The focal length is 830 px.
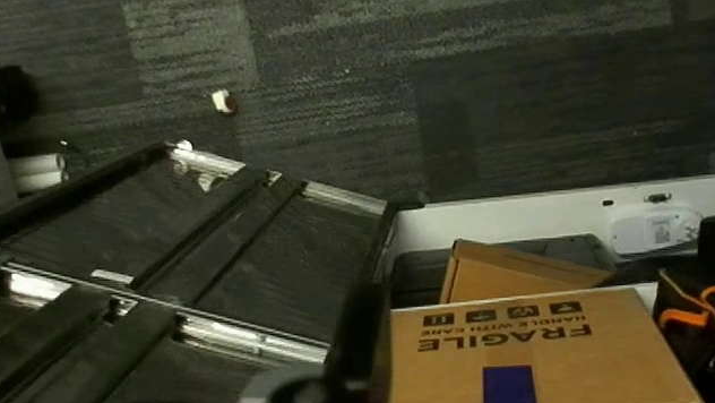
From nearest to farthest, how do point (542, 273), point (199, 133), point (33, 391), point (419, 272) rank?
point (33, 391) < point (542, 273) < point (419, 272) < point (199, 133)

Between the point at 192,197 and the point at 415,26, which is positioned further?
the point at 415,26

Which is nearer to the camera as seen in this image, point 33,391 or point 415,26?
point 33,391

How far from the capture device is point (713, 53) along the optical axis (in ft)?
4.835

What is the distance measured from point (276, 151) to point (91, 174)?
48.0 cm

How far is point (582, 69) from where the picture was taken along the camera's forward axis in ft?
4.968

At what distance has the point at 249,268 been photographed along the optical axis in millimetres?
1027

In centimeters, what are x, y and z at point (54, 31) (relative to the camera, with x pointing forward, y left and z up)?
(164.4, 54.5, 30.7)

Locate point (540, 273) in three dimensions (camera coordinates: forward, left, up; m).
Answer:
(1.133, -0.255, -0.100)

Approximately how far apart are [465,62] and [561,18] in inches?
7.52

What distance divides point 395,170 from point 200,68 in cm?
40.3

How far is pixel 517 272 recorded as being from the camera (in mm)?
1125

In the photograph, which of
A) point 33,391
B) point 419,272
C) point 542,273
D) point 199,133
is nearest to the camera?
point 33,391

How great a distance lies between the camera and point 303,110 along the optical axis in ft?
5.260

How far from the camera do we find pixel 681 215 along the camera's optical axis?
54.66 inches

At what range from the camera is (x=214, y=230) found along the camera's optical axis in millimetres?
1117

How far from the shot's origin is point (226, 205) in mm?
1223

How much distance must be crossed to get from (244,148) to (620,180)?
717 millimetres

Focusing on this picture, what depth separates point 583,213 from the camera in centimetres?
146.4

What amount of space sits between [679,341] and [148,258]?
0.590 meters

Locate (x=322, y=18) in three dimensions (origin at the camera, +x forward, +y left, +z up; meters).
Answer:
(1.567, 0.058, 0.330)

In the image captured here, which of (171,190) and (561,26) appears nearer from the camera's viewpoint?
(171,190)

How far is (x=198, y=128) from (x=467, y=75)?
518 millimetres
